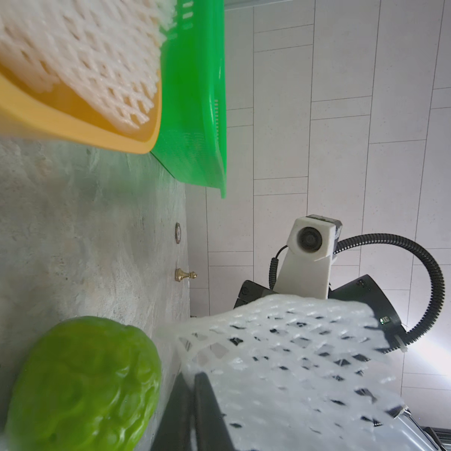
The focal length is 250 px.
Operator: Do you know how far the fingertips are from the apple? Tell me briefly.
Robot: roughly 0.049m
